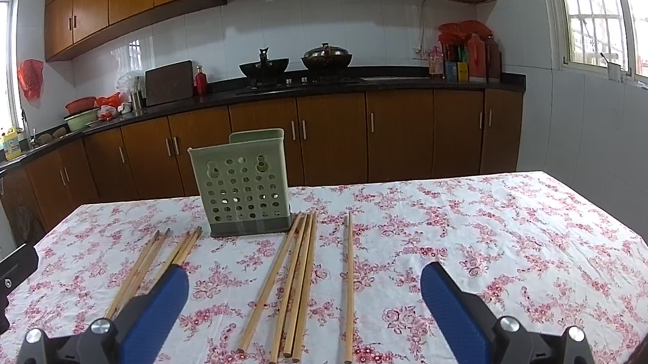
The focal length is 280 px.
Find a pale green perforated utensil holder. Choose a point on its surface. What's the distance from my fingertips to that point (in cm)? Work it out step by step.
Where the fingertips would meet: pixel (308, 266), depth ≈ 12.9 cm
Pale green perforated utensil holder: pixel (239, 176), depth ≈ 37.8 cm
Ahead = object depth - fingertip depth = 37.8 - 12.9 = 24.9 cm
Right of the fingertips ≈ -9.2 cm
Down from the fingertips ≈ -5.3 cm
Total distance = √(ahead² + right² + down²) = √(24.9² + (-9.2)² + (-5.3)²) = 27.1 cm
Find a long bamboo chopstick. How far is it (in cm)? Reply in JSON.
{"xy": [277, 263], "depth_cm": 34.2}
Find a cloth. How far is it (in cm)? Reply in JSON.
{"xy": [538, 267], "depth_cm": 26.1}
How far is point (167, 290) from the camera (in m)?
0.094
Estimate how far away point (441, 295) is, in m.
0.092
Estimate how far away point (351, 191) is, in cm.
53.1
